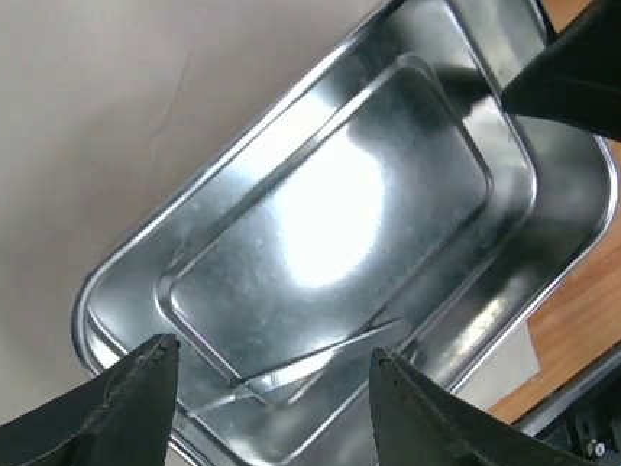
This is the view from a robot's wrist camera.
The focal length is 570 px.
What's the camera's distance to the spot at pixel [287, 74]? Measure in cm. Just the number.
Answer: 33.6
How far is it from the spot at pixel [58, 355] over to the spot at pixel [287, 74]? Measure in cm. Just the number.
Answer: 19.9
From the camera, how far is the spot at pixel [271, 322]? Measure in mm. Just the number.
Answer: 278
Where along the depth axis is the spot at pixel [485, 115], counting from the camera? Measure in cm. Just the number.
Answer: 29.9
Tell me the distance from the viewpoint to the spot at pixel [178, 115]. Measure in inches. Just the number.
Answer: 11.7
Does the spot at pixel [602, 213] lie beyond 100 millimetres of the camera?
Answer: Yes
